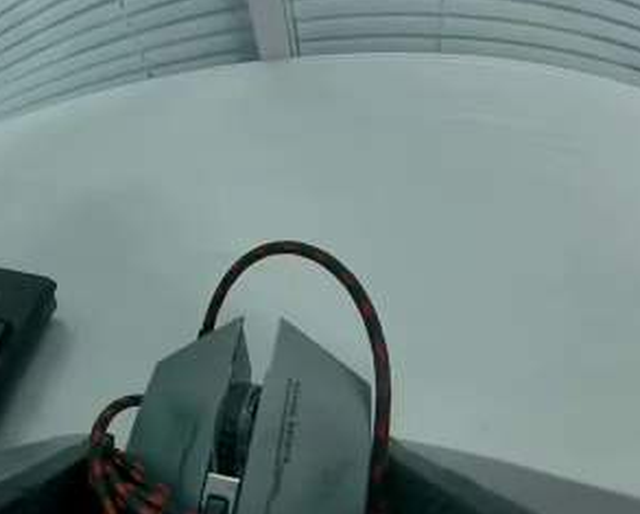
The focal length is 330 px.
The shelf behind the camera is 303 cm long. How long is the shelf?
The shelf is 303 cm long.
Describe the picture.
A grey wired mouse with a red-and-black braided cable is at the gripper over a white table, with a dark object at the left and blinds behind.
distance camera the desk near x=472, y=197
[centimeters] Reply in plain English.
19.0cm.
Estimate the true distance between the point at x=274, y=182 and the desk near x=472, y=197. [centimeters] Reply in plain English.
About 11.8cm, straight-line.
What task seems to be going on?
The gripper seems to be picking up or moving a wired mouse on a table.
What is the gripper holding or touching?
a grey computer mouse
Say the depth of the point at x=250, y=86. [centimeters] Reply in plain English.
Approximately 28.1cm.
